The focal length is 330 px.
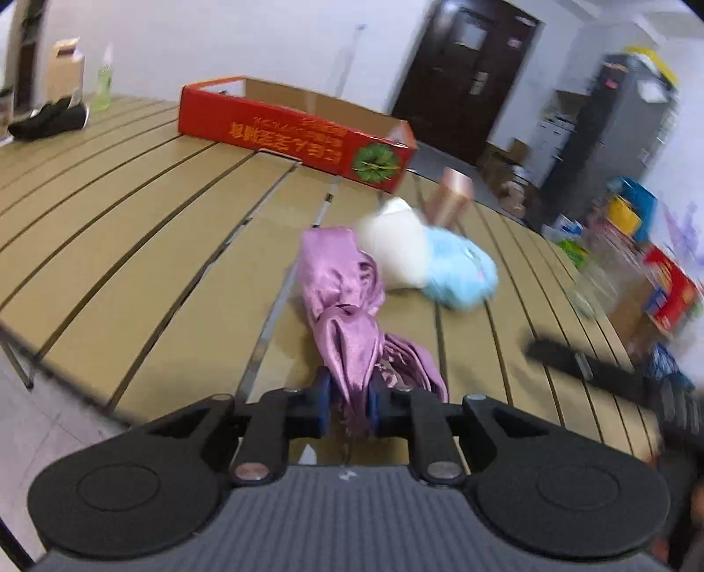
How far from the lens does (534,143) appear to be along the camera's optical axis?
10.120 feet

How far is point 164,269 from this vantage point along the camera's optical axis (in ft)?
0.670

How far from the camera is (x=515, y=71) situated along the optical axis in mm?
2784

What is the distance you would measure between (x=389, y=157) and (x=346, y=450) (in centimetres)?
35.6

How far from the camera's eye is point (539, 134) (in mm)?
3013

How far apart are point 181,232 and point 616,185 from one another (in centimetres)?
256.8

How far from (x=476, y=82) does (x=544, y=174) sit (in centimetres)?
133.1

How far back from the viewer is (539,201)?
2360 millimetres

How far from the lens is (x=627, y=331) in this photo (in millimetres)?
1143

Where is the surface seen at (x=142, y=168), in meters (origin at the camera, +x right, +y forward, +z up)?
(-0.228, 0.294, 0.140)

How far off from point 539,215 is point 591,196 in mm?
517

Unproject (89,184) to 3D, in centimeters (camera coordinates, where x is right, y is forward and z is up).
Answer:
(-26.9, 25.0, 11.6)

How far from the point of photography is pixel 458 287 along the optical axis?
0.848ft

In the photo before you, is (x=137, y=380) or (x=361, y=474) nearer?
(x=361, y=474)

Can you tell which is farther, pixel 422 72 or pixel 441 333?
pixel 422 72

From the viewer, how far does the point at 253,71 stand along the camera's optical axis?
1360mm

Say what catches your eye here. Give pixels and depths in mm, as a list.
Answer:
- table (131,246): 208 mm

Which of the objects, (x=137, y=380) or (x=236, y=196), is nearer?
(x=137, y=380)
